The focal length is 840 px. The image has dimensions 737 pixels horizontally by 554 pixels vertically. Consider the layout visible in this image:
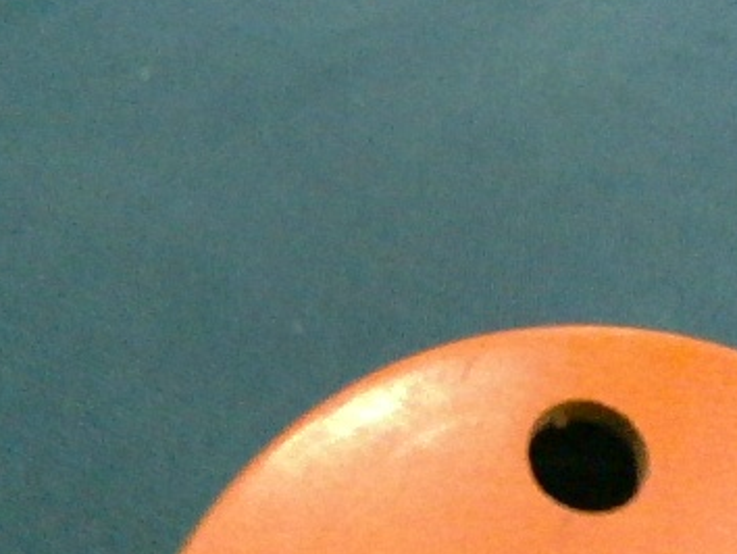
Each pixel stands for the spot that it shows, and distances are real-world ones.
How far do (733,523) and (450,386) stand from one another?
1.11 inches

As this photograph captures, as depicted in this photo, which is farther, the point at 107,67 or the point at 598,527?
the point at 107,67

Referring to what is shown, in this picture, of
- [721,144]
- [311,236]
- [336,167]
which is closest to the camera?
[311,236]

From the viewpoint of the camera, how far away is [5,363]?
0.277 metres

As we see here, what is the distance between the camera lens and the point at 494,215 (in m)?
0.356

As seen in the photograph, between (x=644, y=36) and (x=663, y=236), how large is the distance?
207 mm

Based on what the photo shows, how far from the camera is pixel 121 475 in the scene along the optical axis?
0.246 metres

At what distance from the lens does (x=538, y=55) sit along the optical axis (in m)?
0.477

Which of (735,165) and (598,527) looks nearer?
(598,527)

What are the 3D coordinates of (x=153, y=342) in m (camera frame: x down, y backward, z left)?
(0.023, -0.288, 0.075)

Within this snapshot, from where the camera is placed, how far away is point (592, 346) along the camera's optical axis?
0.260ft

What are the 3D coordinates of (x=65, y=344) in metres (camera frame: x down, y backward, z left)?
(0.023, -0.285, 0.104)

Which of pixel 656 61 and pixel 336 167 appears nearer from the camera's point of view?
pixel 336 167

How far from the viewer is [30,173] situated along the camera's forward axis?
0.360 m

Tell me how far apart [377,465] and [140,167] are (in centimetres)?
31.7

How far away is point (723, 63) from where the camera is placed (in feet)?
1.596

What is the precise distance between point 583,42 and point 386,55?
0.402 ft

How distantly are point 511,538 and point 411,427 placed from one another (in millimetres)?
13

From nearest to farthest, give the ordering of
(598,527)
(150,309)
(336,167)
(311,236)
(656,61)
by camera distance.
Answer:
(598,527)
(150,309)
(311,236)
(336,167)
(656,61)

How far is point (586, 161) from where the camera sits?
15.49 inches

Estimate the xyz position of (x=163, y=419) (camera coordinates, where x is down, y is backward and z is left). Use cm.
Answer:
(4.5, -26.3, 6.5)

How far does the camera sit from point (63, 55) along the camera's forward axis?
0.444m

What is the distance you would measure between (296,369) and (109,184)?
13.5 centimetres
